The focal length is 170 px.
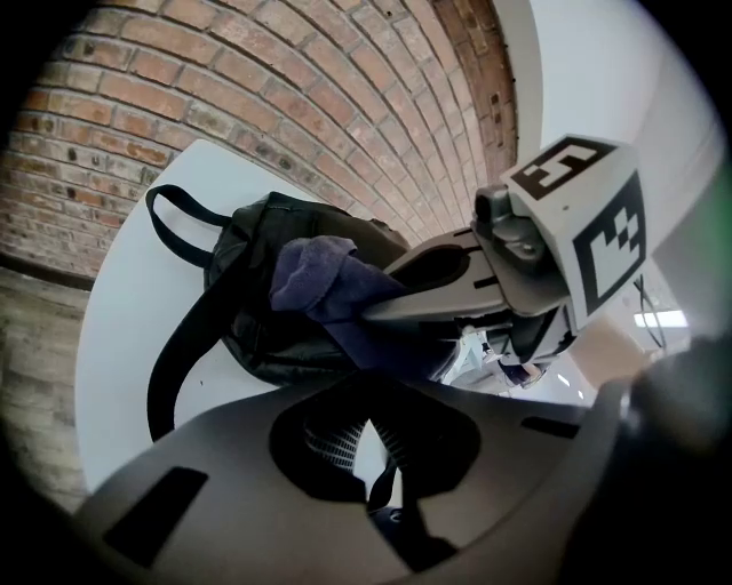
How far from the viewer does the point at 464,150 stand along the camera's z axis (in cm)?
44.6

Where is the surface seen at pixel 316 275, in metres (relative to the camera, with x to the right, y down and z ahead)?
(-0.031, -0.007, 0.108)

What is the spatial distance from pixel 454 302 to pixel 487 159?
2.532 ft

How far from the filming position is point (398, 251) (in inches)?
10.02

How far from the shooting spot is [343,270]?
112mm

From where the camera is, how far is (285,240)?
0.21m

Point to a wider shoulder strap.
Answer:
(184, 355)

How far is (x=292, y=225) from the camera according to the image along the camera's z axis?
0.745 ft

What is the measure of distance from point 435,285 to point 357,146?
1.473ft

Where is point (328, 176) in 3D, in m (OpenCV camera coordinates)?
(-0.099, -0.301, 0.416)

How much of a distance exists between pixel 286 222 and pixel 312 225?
3.8 cm

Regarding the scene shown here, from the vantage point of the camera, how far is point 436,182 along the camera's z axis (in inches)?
21.45

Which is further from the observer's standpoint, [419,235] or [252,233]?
[419,235]

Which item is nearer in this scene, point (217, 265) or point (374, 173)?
point (217, 265)

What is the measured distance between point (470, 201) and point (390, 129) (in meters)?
0.55

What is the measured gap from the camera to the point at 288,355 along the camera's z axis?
11.7 centimetres

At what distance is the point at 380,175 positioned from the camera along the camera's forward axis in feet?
1.52

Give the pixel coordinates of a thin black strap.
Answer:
(380, 486)

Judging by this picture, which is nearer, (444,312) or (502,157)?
(444,312)
